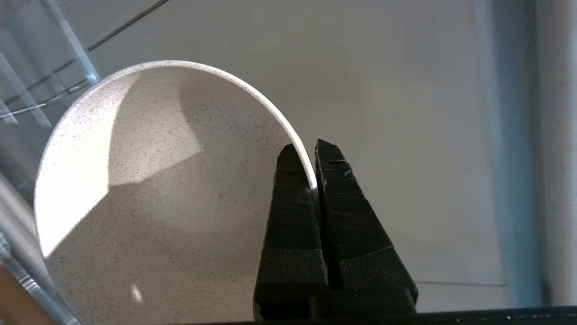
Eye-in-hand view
The camera depth at pixel (414, 58) is 0.19 m.
Pixel (446, 94) appears at a camera distance of 0.20 m.
Pixel (83, 30) has a depth from the camera of 0.27 m.
The real-world distance between pixel (446, 94) and pixel (511, 27) is approximately 0.05 m.
Judging by eye, pixel (381, 116) is 0.22 m from the camera.
